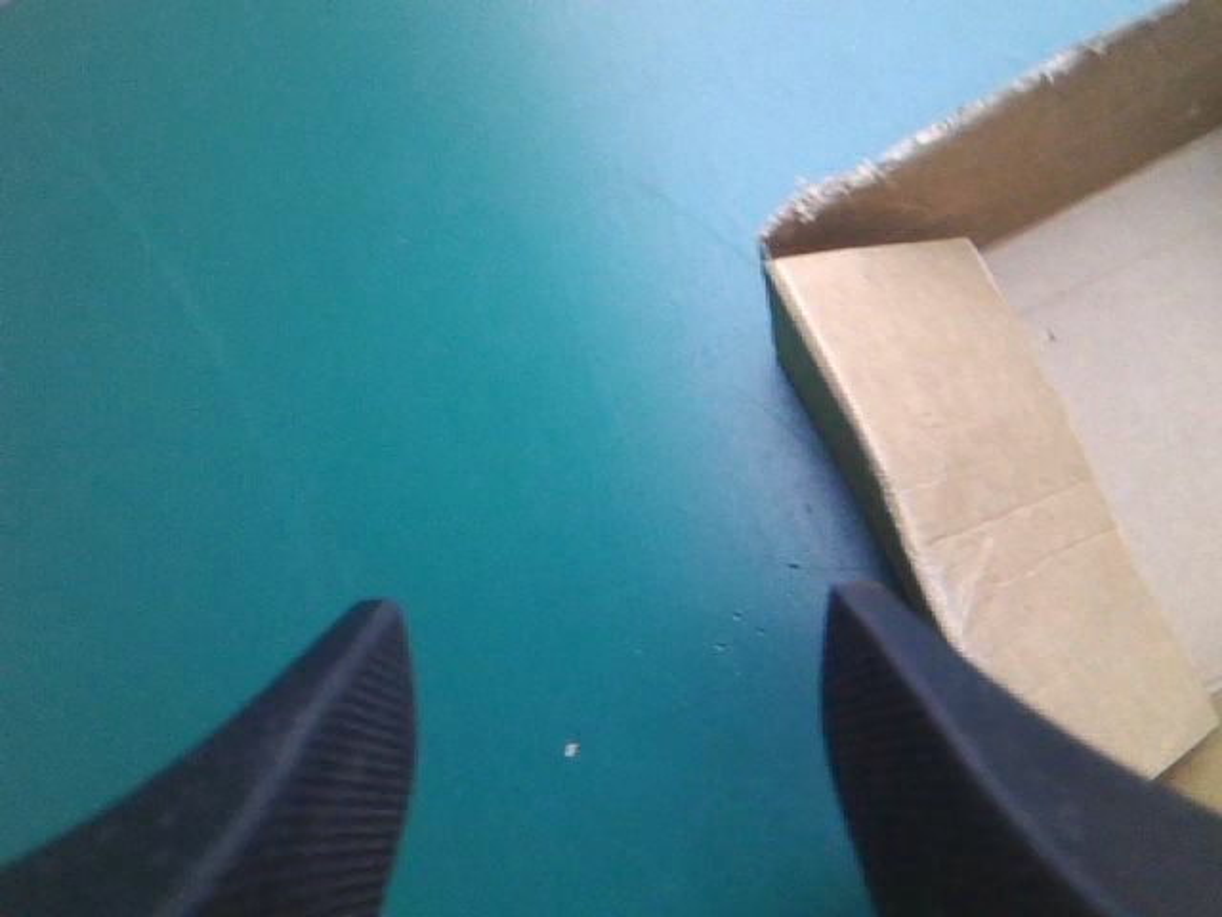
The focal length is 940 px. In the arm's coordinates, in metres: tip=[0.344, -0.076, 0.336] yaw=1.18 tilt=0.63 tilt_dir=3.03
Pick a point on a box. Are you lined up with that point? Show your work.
Box: at (974, 480)
Spot straight below the gripper: (747, 646)
Gap right in the picture ≈ 0.076 m
Gap up in the picture ≈ 0.047 m
Picture right, in the arm's axes = (cos(yaw), sin(yaw)) = (cos(1.18), sin(1.18)) = (0.381, 0.925)
Picture up, in the arm's axes = (-sin(yaw), cos(yaw)) = (-0.925, 0.381)
Move = gap right * picture right + gap up * picture up = 0.076 * (0.381, 0.925) + 0.047 * (-0.925, 0.381) = (-0.015, 0.088) m
Target = tip + move = (0.344, -0.076) + (-0.015, 0.088) = (0.329, 0.012) m
Length of the move = sqrt((-0.015)^2 + 0.088^2) = 0.089 m
Lined up (within 0.02 m)? 0.089 >= 0.02, so no
